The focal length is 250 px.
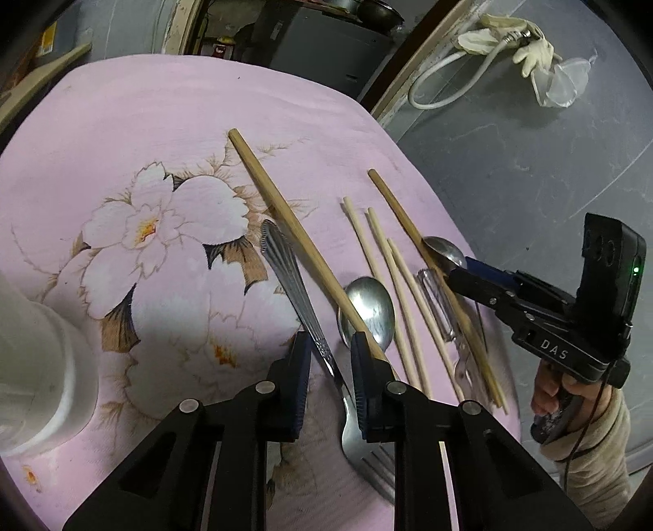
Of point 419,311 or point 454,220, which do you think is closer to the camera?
point 419,311

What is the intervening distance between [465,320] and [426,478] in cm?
15.1

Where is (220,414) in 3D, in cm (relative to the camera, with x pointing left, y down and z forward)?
(3.3, 4.3, 6.5)

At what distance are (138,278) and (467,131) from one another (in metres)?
0.880

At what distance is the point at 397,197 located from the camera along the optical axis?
0.221m

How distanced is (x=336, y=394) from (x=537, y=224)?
0.703m

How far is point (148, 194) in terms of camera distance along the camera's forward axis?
11.1 cm

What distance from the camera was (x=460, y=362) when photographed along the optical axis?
0.157 metres

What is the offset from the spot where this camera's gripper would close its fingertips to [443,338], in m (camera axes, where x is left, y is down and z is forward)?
(-0.081, 0.009, 0.028)

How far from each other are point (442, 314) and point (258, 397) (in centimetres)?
13.7

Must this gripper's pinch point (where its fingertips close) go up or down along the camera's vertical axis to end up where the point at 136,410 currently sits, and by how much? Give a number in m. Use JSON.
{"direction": "down", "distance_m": 0.020}

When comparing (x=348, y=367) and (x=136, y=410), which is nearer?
(x=136, y=410)

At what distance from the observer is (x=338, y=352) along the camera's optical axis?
0.128 metres

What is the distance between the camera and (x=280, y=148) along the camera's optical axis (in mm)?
181

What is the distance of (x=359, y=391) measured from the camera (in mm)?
86

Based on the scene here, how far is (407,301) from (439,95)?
88.5 centimetres

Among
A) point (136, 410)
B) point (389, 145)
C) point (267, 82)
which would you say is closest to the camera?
point (136, 410)

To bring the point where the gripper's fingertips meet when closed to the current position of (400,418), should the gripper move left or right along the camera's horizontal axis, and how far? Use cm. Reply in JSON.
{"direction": "right", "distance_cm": 2.3}

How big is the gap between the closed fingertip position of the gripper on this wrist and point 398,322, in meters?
0.053

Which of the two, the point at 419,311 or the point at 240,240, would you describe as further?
the point at 419,311

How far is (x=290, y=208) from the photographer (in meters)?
0.159

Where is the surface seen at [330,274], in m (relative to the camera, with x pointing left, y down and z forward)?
(-0.001, -0.001, 0.139)

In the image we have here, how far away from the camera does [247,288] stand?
0.119m

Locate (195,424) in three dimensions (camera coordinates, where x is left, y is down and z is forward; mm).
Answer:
(39, 43, 56)

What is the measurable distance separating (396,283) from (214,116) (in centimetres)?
19.7

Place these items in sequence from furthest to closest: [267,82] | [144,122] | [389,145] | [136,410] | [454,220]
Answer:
1. [454,220]
2. [389,145]
3. [267,82]
4. [144,122]
5. [136,410]

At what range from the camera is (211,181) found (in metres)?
0.135
